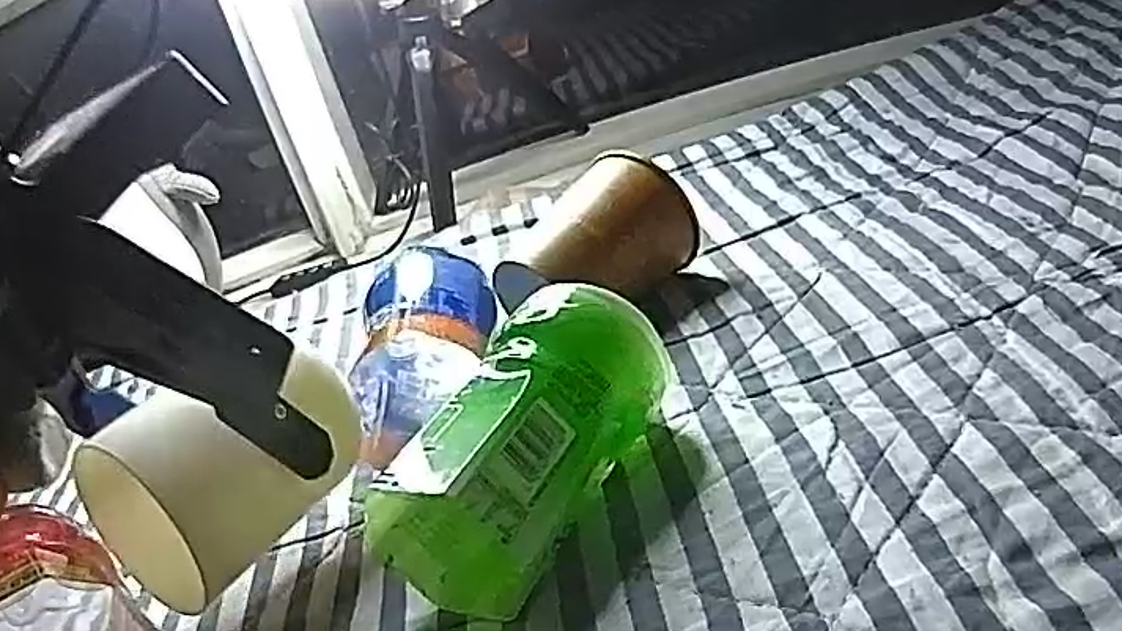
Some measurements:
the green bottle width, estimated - 5.6 cm
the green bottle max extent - 12.8 cm
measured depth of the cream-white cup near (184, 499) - 30.6 cm
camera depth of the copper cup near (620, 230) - 46.2 cm
